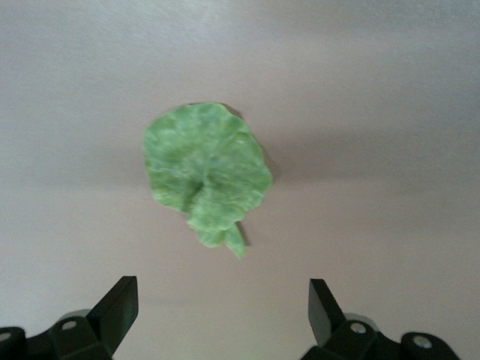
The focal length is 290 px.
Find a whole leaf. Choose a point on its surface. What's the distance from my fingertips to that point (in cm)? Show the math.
Where the fingertips would meet: pixel (224, 293), depth ≈ 16.4 cm
Whole leaf: pixel (206, 169), depth ≈ 24.4 cm
Ahead = object depth - fingertip depth = 24.4 - 16.4 = 8.0 cm
Right of the fingertips ≈ -2.0 cm
Down from the fingertips ≈ -7.4 cm
Straight-line distance = sqrt(ahead^2 + right^2 + down^2) = sqrt(8.0^2 + (-2.0)^2 + (-7.4)^2) = 11.1 cm
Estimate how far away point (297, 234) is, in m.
0.277
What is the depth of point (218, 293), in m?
0.332
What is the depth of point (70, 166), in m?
0.263
